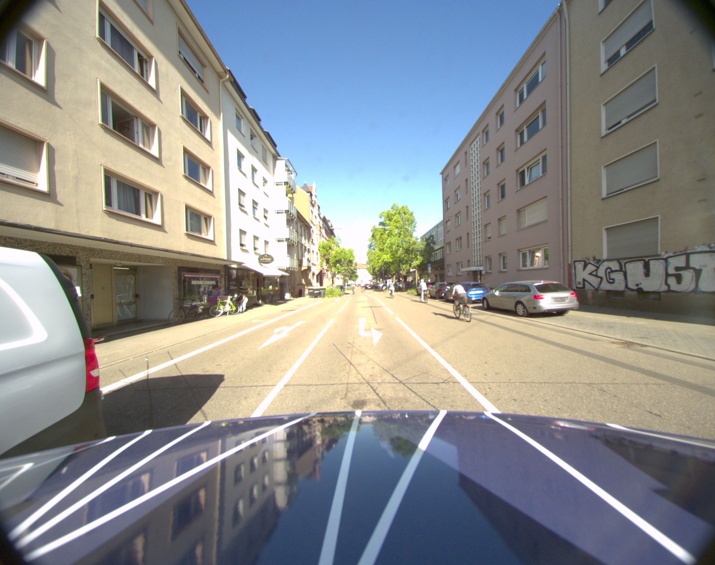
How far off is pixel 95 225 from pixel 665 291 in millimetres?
19401

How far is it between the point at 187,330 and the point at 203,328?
2.00 ft

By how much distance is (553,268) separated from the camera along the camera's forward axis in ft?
46.5

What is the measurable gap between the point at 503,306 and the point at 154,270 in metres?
15.5

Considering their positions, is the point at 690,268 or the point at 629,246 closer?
the point at 690,268

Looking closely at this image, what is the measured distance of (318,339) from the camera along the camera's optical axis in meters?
7.76

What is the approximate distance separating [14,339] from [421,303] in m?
18.9

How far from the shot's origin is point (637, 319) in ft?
30.0

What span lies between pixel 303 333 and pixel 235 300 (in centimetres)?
762

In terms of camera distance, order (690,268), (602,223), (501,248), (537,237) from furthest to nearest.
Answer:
(501,248) → (537,237) → (602,223) → (690,268)

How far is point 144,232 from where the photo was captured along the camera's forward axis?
9649mm

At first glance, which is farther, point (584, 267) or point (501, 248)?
point (501, 248)

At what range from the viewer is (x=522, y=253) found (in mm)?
17239

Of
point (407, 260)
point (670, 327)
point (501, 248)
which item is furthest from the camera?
point (407, 260)

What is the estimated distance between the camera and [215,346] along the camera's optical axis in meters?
7.45

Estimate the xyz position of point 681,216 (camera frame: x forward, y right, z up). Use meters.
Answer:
(8.52, 10.95, 2.32)

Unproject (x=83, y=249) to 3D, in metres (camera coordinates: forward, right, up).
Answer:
(7.30, -8.00, 1.03)

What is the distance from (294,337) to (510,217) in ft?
58.3

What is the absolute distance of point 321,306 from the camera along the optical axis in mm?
19471

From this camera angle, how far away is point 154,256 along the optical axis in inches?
365

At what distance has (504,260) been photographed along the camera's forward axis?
64.8ft

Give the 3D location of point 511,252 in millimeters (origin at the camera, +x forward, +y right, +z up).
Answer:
(18216, 11039, 2409)

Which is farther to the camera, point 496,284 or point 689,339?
point 496,284
